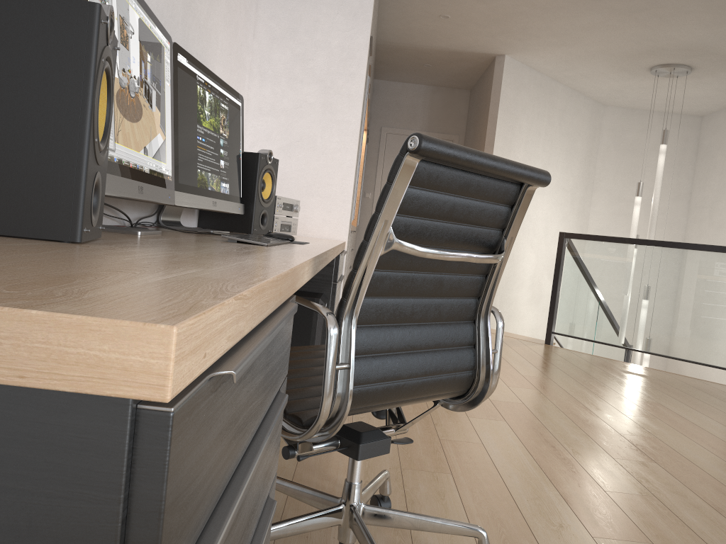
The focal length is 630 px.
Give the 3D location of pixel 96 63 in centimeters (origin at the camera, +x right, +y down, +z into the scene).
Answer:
(-36, -28, 86)

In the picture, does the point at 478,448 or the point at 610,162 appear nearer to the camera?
the point at 478,448

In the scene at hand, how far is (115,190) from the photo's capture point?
1.24 meters

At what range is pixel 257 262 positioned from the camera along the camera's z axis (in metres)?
0.90

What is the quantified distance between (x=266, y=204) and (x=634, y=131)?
6.60 m

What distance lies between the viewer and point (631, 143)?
782 centimetres

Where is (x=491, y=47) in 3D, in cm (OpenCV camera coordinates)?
(123, -215, 601)

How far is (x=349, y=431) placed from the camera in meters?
1.45

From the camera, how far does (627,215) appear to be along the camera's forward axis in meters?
7.89

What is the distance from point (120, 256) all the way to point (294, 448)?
743mm

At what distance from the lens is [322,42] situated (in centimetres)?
327

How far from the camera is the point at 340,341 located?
1.18 m

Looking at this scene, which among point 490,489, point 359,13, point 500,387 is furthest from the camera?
point 500,387

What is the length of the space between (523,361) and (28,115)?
13.7ft

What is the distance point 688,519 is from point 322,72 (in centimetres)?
256

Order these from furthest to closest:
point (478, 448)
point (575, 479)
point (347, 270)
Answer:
point (347, 270) > point (478, 448) > point (575, 479)

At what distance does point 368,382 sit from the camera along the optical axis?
1252mm

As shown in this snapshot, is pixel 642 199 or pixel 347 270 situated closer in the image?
pixel 347 270

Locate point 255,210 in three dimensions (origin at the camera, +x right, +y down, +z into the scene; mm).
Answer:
(-432, -247, 2530)

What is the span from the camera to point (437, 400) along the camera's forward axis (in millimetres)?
1597

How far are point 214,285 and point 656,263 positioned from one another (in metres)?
5.04

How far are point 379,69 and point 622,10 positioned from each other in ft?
10.1

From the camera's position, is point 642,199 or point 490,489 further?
point 642,199
